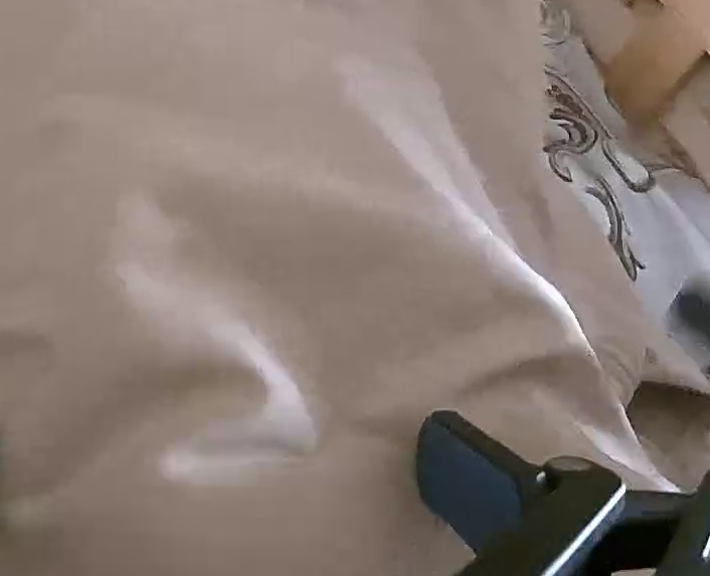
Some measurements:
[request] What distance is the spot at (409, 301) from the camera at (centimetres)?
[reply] About 15.6 cm.
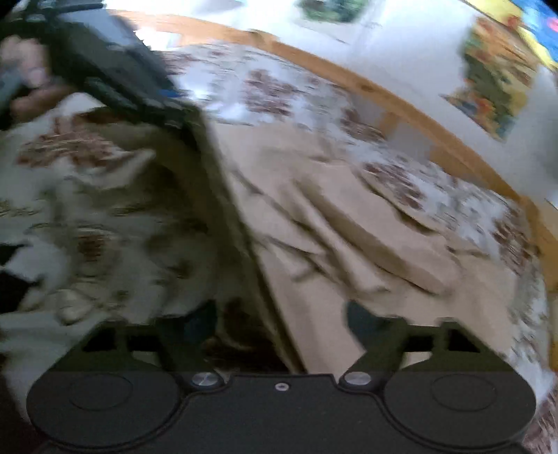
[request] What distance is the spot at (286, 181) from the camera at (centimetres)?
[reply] About 38.4 cm.
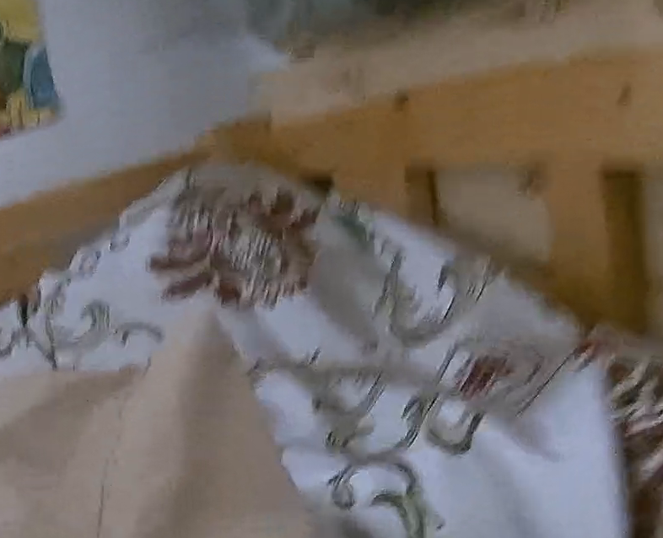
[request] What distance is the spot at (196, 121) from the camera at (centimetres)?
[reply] About 77.6 cm.
